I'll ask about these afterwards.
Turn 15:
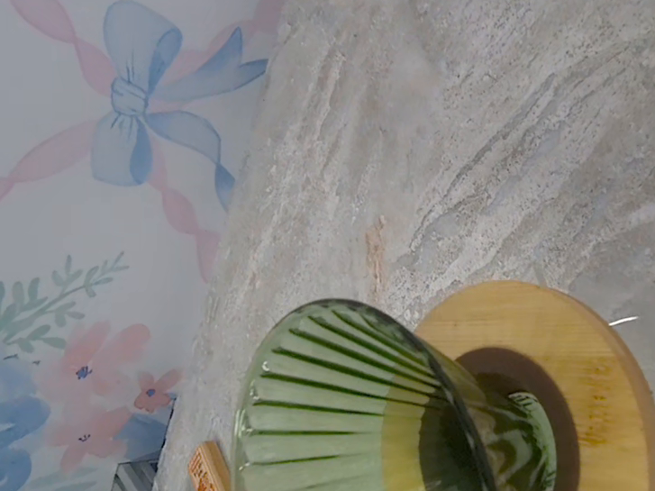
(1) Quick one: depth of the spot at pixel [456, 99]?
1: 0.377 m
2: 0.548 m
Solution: 1: 0.377 m
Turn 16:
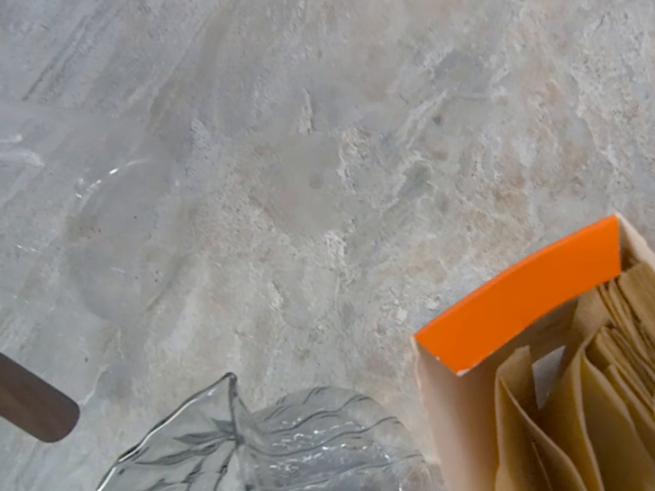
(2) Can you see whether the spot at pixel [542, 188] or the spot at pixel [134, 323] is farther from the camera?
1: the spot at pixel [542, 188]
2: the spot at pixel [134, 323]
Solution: 2: the spot at pixel [134, 323]
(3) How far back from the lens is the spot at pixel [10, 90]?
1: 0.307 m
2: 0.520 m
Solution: 2: 0.520 m
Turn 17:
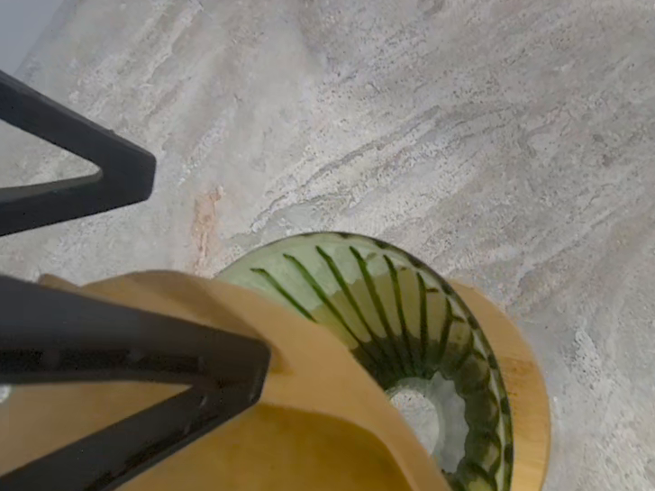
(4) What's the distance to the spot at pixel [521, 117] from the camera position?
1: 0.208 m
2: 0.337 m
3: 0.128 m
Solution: 2: 0.337 m
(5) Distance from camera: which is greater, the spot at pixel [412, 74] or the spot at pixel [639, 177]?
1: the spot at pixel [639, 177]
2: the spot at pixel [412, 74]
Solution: 2: the spot at pixel [412, 74]
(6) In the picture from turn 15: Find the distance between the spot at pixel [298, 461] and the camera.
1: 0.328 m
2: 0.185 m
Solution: 2: 0.185 m
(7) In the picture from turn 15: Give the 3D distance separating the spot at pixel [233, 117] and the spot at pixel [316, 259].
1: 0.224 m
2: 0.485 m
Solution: 1: 0.224 m
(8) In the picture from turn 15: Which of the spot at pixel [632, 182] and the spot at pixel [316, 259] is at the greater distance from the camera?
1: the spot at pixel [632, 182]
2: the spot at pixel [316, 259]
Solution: 2: the spot at pixel [316, 259]
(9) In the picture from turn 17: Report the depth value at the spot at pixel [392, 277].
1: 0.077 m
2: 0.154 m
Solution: 2: 0.154 m
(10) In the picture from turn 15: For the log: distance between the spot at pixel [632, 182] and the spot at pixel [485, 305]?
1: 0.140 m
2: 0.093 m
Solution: 1: 0.140 m
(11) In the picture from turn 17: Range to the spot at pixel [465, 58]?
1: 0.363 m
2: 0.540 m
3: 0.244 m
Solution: 1: 0.363 m
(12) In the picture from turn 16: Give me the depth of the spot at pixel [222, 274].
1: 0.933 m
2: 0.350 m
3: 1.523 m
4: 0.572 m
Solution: 2: 0.350 m
